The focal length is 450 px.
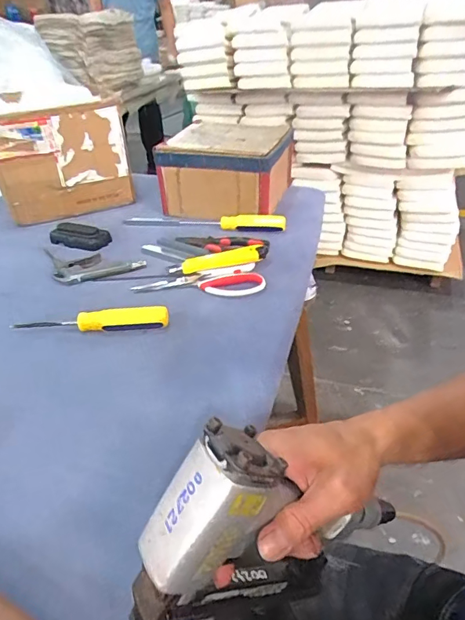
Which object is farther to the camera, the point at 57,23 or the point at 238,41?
the point at 57,23

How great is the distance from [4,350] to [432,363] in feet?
4.806

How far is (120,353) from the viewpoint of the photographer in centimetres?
54.8

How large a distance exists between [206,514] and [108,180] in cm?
77.1

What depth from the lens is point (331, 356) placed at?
162.8 centimetres

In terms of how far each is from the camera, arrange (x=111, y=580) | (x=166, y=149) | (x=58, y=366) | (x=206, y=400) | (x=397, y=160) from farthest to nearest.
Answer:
(x=397, y=160) > (x=166, y=149) > (x=58, y=366) > (x=206, y=400) > (x=111, y=580)

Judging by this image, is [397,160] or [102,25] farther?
[102,25]

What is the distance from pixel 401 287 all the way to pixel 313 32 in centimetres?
106.9

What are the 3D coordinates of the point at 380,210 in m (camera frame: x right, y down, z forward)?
(0.602, -0.406, 1.811)

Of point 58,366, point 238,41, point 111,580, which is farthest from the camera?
point 238,41

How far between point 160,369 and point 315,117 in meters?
1.411

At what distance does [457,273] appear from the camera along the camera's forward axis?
1.851m

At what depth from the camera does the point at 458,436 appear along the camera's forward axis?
1.181ft

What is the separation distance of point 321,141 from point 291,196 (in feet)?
2.934

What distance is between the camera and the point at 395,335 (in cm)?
174.6

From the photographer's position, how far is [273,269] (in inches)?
27.52

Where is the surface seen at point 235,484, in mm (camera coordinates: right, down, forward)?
(2, 91, 233)

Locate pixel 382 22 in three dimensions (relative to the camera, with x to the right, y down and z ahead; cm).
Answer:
(48.7, -93.0, 144.4)

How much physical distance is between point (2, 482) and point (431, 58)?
5.313 ft

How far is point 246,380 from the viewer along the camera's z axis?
501 millimetres

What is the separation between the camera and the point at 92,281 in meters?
0.675

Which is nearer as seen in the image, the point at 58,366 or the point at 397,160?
the point at 58,366

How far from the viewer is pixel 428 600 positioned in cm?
48.3
